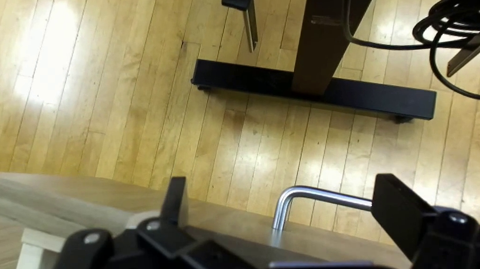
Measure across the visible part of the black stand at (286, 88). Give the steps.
True size: about 61.4 cm
Edge pixels: (193, 76), (434, 109)
Apparent size = sqrt((434 - 193)^2 + (109 - 76)^2) = 243 px
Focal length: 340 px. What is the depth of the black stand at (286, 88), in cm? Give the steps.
Depth = focal length * true size / apparent size = 340 * 61.4 / 243 = 85.9 cm
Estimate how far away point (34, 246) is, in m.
0.182
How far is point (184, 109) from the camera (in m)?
1.010
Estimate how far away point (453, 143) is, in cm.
88.5
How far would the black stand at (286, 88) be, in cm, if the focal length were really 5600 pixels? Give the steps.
Depth = focal length * true size / apparent size = 5600 * 61.4 / 243 = 1415.0 cm
